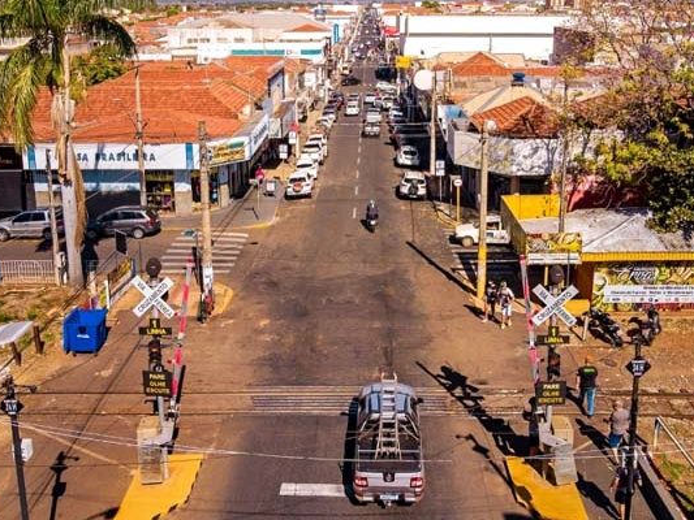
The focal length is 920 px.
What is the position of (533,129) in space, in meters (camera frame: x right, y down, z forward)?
(8.81, -6.19, 43.46)

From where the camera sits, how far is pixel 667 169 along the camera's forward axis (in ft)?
103

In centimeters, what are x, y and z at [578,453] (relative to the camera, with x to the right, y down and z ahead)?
(544, 454, 2155)

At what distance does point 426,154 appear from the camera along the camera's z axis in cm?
6562

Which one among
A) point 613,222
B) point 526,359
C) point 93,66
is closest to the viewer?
point 526,359

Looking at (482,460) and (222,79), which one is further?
(222,79)

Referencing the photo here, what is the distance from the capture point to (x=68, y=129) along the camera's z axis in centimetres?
3319

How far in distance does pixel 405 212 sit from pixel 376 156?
61.1 ft

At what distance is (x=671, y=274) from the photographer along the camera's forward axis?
30995mm

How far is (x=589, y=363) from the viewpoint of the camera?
2701 centimetres

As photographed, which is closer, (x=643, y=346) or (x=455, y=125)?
(x=643, y=346)

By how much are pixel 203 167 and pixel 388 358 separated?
940 centimetres

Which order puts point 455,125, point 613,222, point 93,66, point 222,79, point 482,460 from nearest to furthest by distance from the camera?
point 482,460
point 613,222
point 455,125
point 222,79
point 93,66

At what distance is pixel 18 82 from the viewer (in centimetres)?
3173

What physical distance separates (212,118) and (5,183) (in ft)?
38.1

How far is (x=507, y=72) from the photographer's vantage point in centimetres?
6886

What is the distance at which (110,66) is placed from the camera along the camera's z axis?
250 feet

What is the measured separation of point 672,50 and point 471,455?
2022cm

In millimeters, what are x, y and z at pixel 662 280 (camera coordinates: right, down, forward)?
(10680, 684, 31077)

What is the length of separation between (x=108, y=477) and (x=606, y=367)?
14438 millimetres

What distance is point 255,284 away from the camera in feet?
115

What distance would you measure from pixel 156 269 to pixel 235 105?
35.5m
